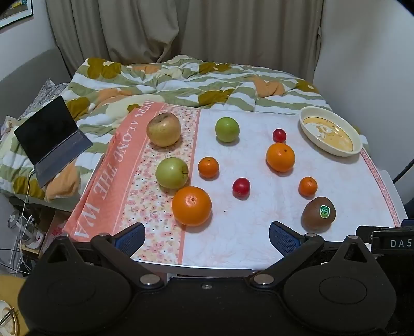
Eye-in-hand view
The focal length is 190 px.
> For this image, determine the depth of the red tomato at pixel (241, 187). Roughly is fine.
about 31cm
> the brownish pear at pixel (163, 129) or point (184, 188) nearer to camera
point (184, 188)
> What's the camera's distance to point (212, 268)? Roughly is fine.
about 24cm
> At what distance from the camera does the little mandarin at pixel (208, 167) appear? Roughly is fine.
about 33cm
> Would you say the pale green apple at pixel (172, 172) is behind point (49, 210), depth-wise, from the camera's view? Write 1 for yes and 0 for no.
0
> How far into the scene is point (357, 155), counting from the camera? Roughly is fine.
about 41cm
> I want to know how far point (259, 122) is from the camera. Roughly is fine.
about 47cm
